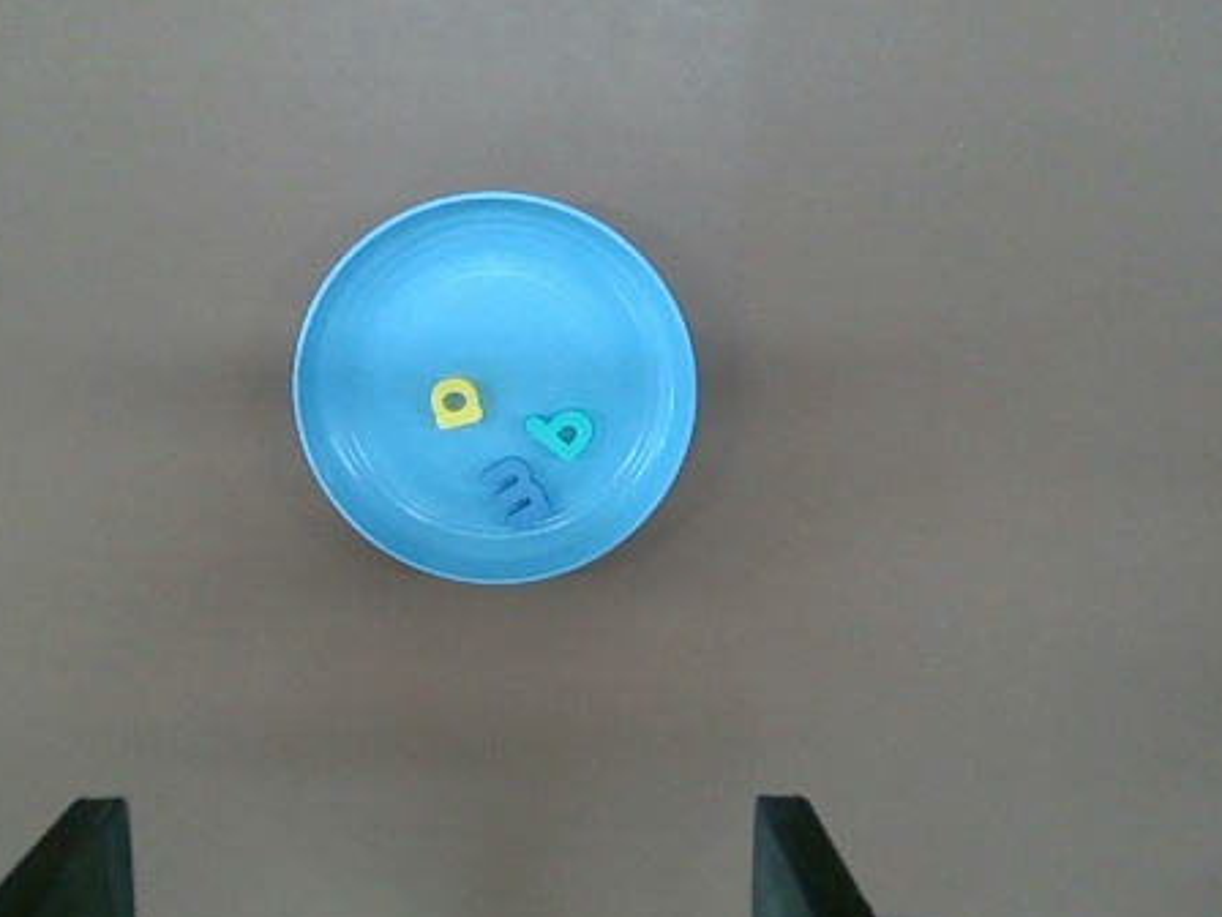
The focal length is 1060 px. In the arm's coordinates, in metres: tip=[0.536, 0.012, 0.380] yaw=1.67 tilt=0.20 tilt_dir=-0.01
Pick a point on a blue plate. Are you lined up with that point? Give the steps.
Blue plate: pixel (495, 380)
Where the gripper would land: (506, 330)
Gap right in the picture ≈ -0.007 m
Gap up in the picture ≈ -0.025 m
Picture right, in the arm's axes = (cos(yaw), sin(yaw)) = (cos(1.67), sin(1.67)) = (-0.099, 0.995)
Picture up, in the arm's axes = (-sin(yaw), cos(yaw)) = (-0.995, -0.099)
Move = gap right × picture right + gap up × picture up = -0.007 × (-0.099, 0.995) + (-0.025) × (-0.995, -0.099) = (0.026, -0.004) m
Goal = tip + move = (0.536, 0.012) + (0.026, -0.004) = (0.562, 0.008) m
Length of the move = √(0.026² + (-0.004)²) = 0.026 m
Lined up (within 0.02 m)? 0.026 ≥ 0.02, so no
